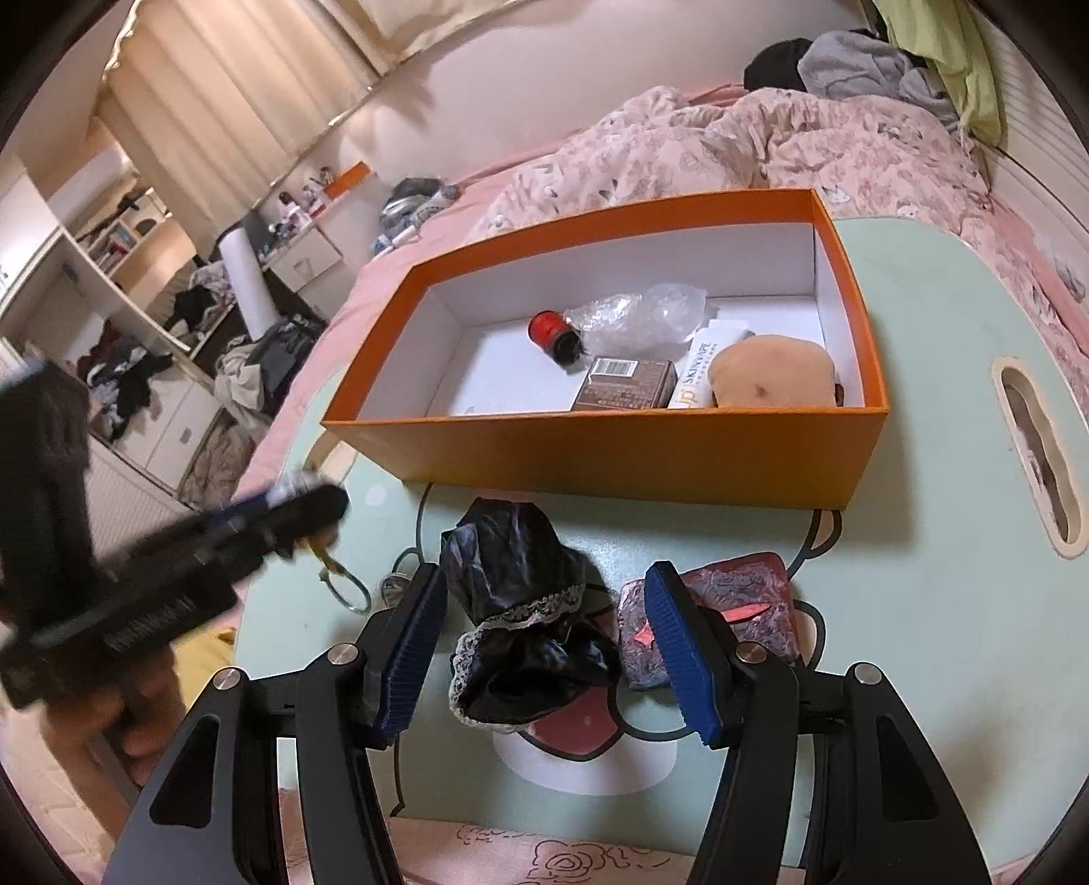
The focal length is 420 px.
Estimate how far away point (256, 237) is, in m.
1.462
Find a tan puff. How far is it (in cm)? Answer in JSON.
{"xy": [776, 371], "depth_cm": 14.6}
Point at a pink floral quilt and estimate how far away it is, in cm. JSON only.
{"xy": [749, 142], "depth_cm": 54.2}
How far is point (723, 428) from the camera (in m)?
0.112
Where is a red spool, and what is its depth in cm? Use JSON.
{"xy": [555, 332], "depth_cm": 22.0}
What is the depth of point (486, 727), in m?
0.119
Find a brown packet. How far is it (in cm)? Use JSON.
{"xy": [623, 384], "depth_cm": 18.7}
